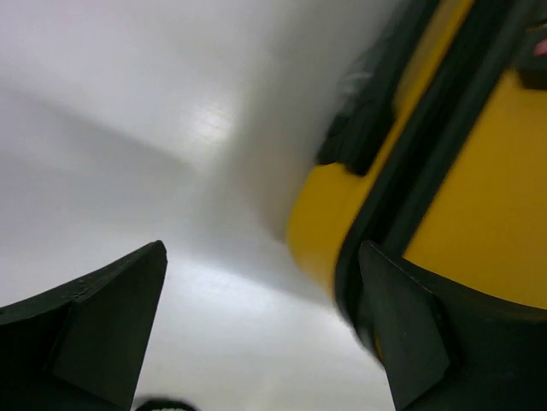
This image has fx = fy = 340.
Q1. Give me the depth of the suitcase at (478, 214). Give it in inches. Format: JSON
A1. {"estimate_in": 6.9}

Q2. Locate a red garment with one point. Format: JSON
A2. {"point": null}

